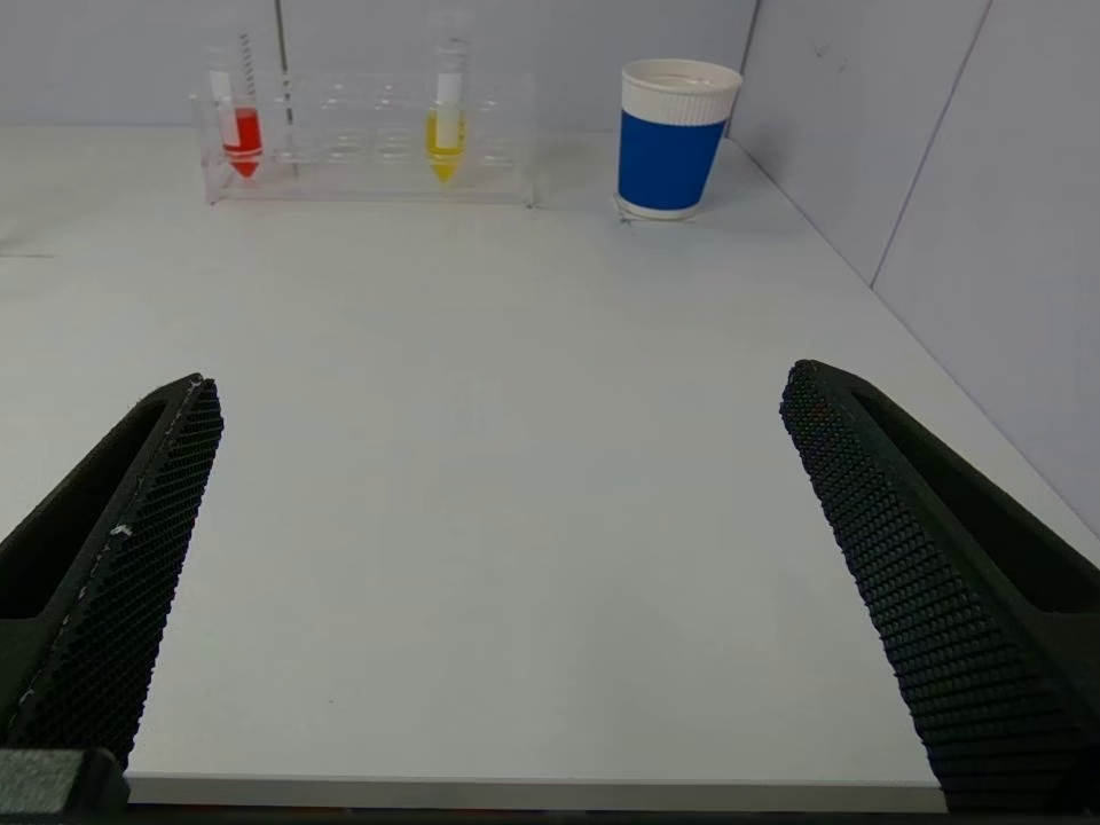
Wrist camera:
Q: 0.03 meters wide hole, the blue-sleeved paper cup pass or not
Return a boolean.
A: false
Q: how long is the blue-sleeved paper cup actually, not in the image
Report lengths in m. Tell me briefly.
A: Estimated 0.108 meters.
